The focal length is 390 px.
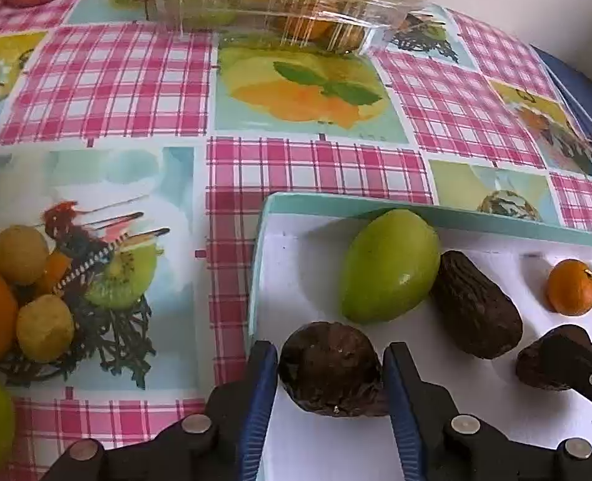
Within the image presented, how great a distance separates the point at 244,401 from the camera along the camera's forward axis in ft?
0.281

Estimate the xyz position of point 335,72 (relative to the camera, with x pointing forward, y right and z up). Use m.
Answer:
(0.240, 0.025, 0.114)

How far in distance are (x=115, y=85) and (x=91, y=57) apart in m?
0.040

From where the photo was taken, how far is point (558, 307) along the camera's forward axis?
0.187 meters

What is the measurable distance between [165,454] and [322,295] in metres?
0.109

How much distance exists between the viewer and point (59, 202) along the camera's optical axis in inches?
6.20

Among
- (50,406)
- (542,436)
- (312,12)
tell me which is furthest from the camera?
(312,12)

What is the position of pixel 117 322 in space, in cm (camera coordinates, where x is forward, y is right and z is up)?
(14.4, -7.4, -3.3)

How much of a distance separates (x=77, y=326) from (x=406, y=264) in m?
0.137

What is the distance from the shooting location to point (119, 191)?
167mm

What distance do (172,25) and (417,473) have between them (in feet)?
0.879

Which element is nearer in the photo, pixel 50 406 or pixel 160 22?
pixel 50 406

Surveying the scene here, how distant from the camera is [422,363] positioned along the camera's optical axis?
0.162 meters

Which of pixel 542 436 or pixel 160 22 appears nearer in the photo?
pixel 542 436

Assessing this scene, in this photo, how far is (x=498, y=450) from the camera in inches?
2.44

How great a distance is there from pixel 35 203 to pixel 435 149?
226 mm

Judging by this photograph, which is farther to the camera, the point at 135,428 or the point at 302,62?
the point at 302,62

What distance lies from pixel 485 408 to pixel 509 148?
187mm

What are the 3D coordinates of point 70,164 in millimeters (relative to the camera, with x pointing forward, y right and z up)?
(165, -113, 38)

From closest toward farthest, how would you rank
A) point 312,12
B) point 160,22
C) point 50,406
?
point 50,406
point 312,12
point 160,22

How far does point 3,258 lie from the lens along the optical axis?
0.402ft

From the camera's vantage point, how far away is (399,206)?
16.6cm

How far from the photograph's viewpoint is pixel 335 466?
0.133 meters
